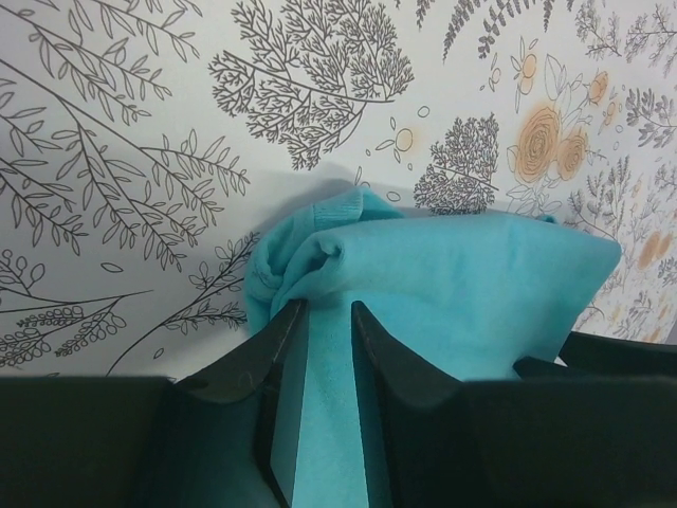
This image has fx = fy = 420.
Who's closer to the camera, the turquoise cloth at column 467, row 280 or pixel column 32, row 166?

Pixel column 32, row 166, I think.

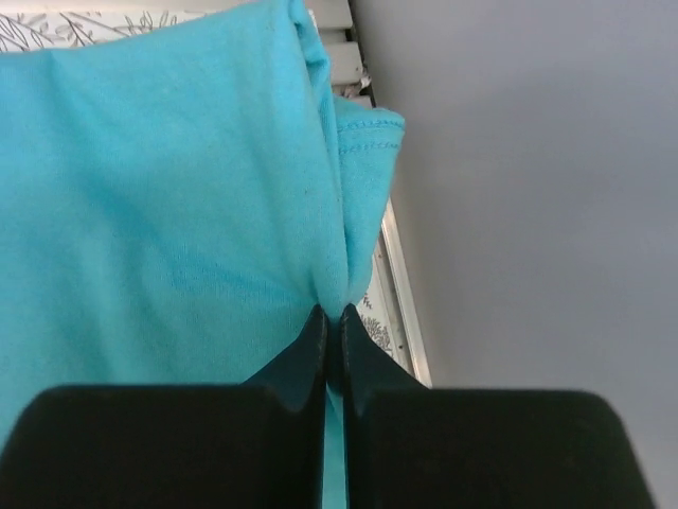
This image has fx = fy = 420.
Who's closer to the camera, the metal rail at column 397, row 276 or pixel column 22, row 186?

Pixel column 22, row 186, I think.

